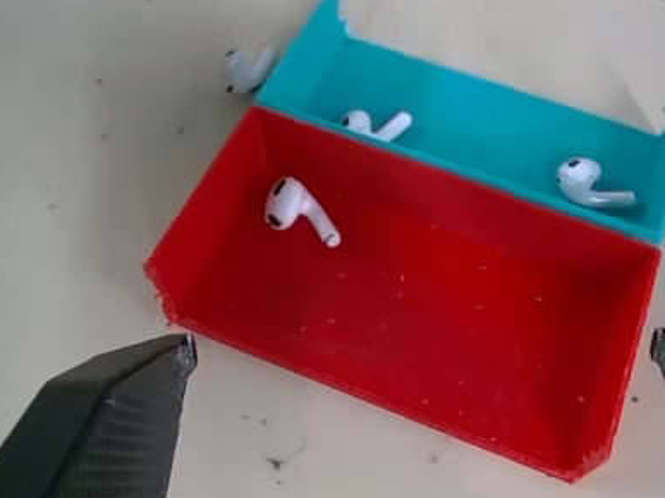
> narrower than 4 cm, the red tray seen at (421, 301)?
no
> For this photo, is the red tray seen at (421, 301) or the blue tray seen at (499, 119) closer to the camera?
the red tray
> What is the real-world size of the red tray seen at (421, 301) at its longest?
16 cm
